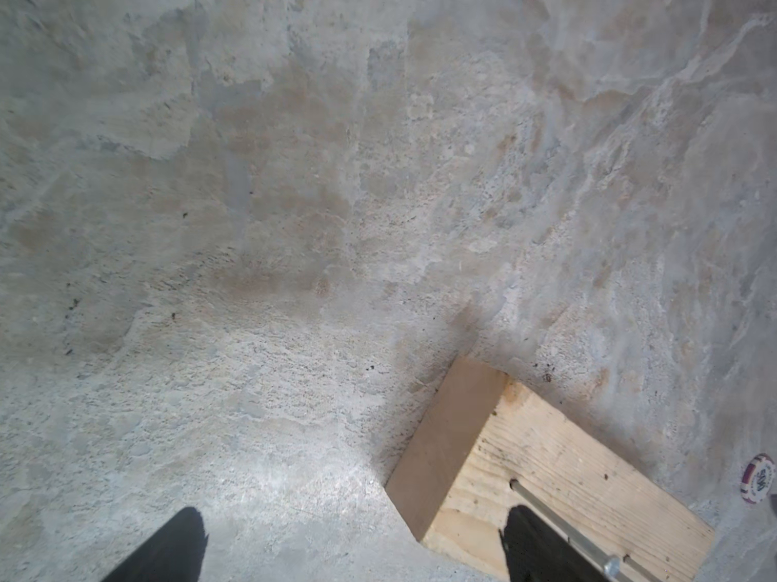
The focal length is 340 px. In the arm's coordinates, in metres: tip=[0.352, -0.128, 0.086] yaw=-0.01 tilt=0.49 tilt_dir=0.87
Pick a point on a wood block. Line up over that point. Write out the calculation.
Wood block: pixel (491, 434)
Spot straight below the gripper: (308, 422)
Error right in the picture: about 0.071 m
Error up in the picture: about 0.001 m
Picture right, in the arm's axes = (cos(yaw), sin(yaw)) = (cos(-0.01), sin(-0.01)) = (1.000, -0.010)
Picture up, in the arm's axes = (-sin(yaw), cos(yaw)) = (0.010, 1.000)
Move = error right * picture right + error up * picture up = 0.071 * (1.000, -0.010) + 0.001 * (0.010, 1.000) = (0.071, 0.000) m
New position = tip + move = (0.352, -0.128) + (0.071, 0.000) = (0.423, -0.128) m
Length of the move = sqrt(0.071^2 + 0.000^2) = 0.071 m
Lined up to begin with (within 0.02 m)? 0.071 >= 0.02, so no
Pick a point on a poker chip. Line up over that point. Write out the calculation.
Poker chip: pixel (758, 477)
Spot straight below the gripper: (308, 422)
Error right in the picture: about 0.378 m
Error up in the picture: about -0.089 m
Picture right, in the arm's axes = (cos(yaw), sin(yaw)) = (cos(-0.01), sin(-0.01)) = (1.000, -0.010)
Picture up, in the arm's axes = (-sin(yaw), cos(yaw)) = (0.010, 1.000)
Move = error right * picture right + error up * picture up = 0.378 * (1.000, -0.010) + (-0.089) * (0.010, 1.000) = (0.377, -0.093) m
New position = tip + move = (0.352, -0.128) + (0.377, -0.093) = (0.729, -0.221) m
Length of the move = sqrt(0.377^2 + (-0.093)^2) = 0.388 m
Lined up to begin with (within 0.02 m)? 0.388 >= 0.02, so no
